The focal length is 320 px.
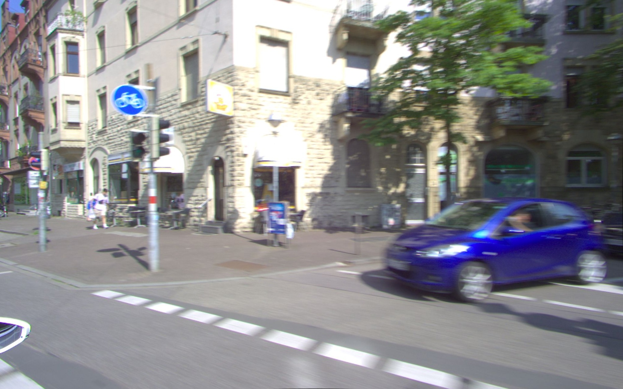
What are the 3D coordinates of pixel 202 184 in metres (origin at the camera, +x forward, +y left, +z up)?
(12.77, 4.37, 0.60)

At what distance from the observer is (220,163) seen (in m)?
12.4

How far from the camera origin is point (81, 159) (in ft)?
66.8

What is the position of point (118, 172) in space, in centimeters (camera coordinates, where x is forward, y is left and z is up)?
(1745, 1061, 148)

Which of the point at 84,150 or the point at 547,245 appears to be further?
the point at 84,150

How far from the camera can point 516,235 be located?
4.58 metres

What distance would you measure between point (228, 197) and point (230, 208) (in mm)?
402

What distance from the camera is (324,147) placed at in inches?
510

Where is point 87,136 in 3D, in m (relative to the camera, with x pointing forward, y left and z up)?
(19.71, 13.90, 3.79)

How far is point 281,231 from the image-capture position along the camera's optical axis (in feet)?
29.7

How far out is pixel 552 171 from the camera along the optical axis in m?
15.1

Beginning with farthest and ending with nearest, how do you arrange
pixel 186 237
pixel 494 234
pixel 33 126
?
pixel 33 126 → pixel 186 237 → pixel 494 234

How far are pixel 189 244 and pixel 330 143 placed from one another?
6680 millimetres

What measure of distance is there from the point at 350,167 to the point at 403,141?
2686mm

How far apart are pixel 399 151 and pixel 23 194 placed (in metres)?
33.9

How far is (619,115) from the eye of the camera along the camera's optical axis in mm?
14974

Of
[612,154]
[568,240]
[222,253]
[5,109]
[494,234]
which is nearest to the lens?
[494,234]

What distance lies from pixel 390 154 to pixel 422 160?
209 centimetres

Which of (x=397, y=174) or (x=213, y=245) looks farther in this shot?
(x=397, y=174)

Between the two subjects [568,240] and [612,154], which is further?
[612,154]

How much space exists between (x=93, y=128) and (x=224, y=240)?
15.2 m

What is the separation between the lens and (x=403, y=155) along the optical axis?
45.9 feet

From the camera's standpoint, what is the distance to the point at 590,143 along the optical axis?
15204 millimetres
